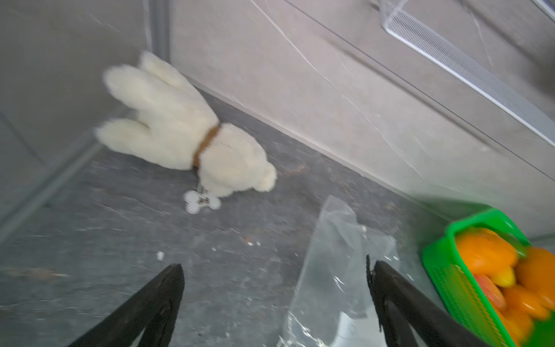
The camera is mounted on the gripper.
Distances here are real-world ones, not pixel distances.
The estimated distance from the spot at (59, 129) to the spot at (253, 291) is 37.6 centimetres.
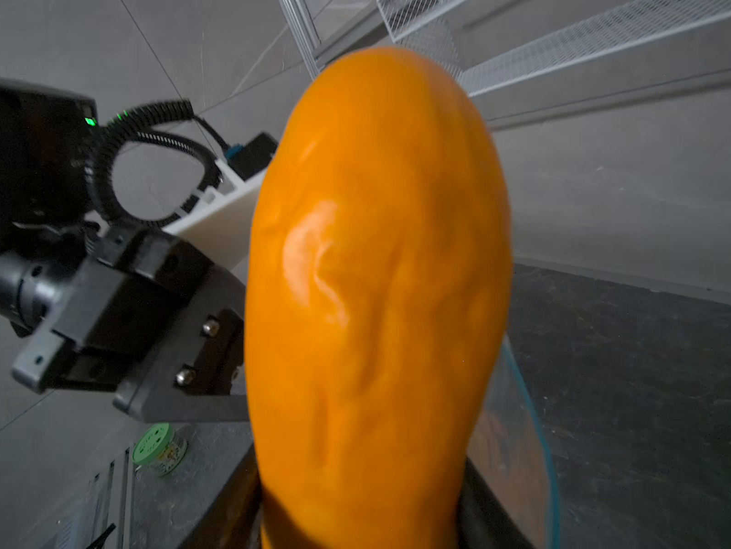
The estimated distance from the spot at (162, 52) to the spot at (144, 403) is 63.2 centimetres.
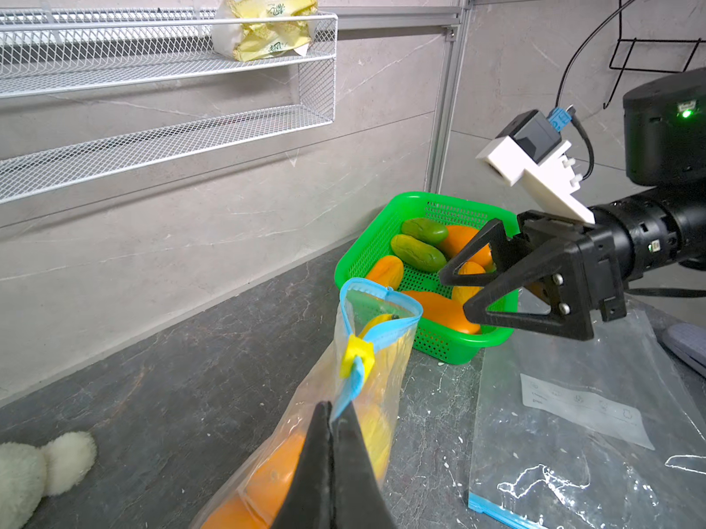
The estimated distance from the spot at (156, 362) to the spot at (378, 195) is 59.1 centimetres.
